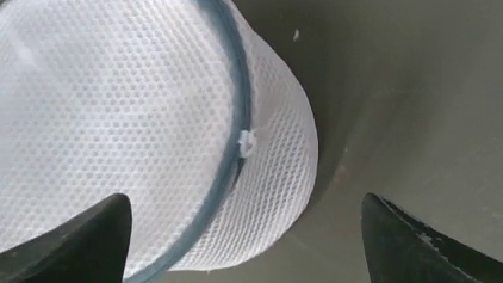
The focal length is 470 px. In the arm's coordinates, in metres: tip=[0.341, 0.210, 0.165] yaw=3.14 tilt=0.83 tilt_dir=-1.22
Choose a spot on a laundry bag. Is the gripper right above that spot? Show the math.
Laundry bag: pixel (120, 78)
Where the gripper would land: (336, 148)
Gap right in the image ≈ -0.076 m
Gap up in the image ≈ 0.041 m
Image right, in the arm's axes = (cos(yaw), sin(yaw)) = (cos(3.14), sin(3.14)) = (-1.000, 0.002)
Image up, in the arm's axes = (-sin(yaw), cos(yaw)) = (-0.002, -1.000)
Move = gap right × image right + gap up × image up = -0.076 × (-1.000, 0.002) + 0.041 × (-0.002, -1.000) = (0.076, -0.041) m
Goal = tip + move = (0.341, 0.210) + (0.076, -0.041) = (0.417, 0.169) m
Length of the move = √(0.076² + (-0.041)²) = 0.086 m
Lined up (within 0.02 m)? 0.086 ≥ 0.02, so no
